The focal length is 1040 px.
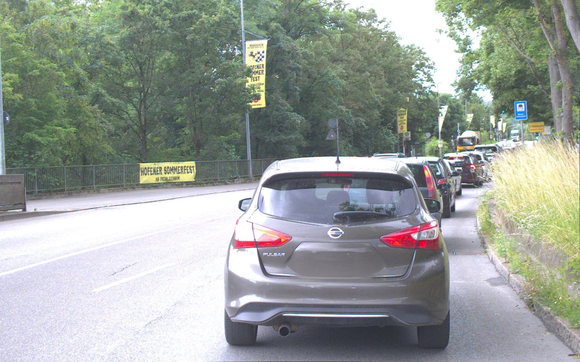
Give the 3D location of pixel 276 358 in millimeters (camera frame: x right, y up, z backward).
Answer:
(-86, -1387, -7982)

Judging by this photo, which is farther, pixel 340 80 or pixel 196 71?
pixel 340 80

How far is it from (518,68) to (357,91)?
23471mm

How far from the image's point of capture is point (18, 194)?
25.2m

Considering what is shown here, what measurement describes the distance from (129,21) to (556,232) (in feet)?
134

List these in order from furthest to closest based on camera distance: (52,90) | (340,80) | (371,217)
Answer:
(340,80) → (52,90) → (371,217)

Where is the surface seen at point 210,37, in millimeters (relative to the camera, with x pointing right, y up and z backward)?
(-3835, 6819, -50907)

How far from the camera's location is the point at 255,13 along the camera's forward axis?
58716 mm

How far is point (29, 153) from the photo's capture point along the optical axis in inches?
1516

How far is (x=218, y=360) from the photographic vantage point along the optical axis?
793 centimetres

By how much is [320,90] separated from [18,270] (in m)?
53.9

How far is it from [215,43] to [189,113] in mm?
5736

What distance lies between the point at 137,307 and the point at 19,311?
3.79 ft

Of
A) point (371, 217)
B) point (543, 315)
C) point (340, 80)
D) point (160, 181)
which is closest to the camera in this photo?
point (371, 217)

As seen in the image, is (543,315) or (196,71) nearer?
(543,315)

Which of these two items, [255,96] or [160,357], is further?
[255,96]

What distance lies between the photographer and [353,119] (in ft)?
236

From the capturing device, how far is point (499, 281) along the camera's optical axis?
1273 centimetres

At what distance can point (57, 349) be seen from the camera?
8.15 m

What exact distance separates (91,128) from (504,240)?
30579 mm

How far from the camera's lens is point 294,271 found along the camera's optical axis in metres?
7.63

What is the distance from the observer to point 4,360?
7.80 metres

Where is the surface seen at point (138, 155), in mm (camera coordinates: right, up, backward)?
(-7574, 1105, -52263)
